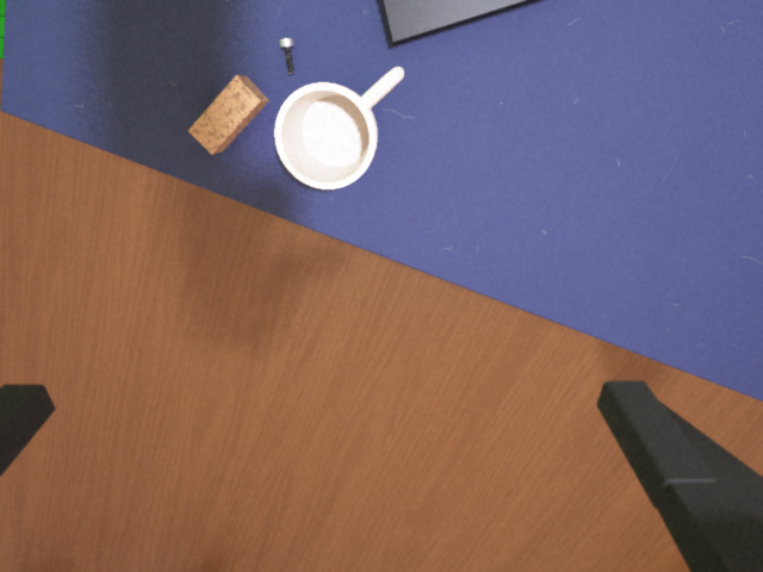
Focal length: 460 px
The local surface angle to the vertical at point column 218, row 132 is 89 deg.
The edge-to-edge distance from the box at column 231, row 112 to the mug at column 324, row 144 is 26 mm.
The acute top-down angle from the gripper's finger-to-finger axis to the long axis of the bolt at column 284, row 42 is 84 deg.
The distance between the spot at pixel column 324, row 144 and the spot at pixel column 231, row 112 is 80 mm.
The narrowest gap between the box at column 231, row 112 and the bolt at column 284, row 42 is 28 mm.
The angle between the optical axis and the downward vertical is 23 deg.
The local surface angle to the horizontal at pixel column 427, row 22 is 0 deg.
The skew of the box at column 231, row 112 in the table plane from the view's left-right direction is 42 deg.
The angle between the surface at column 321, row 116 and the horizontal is 0 deg.
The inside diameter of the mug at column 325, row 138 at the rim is 67 mm.
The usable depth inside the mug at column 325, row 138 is 56 mm.
